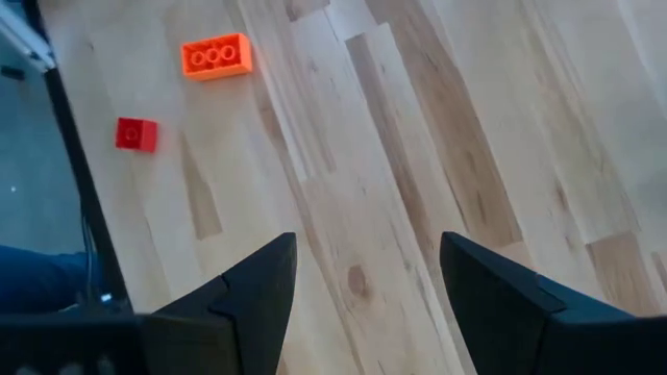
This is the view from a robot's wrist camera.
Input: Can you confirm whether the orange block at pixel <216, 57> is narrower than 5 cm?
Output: Yes
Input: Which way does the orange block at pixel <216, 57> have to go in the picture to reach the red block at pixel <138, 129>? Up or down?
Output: down
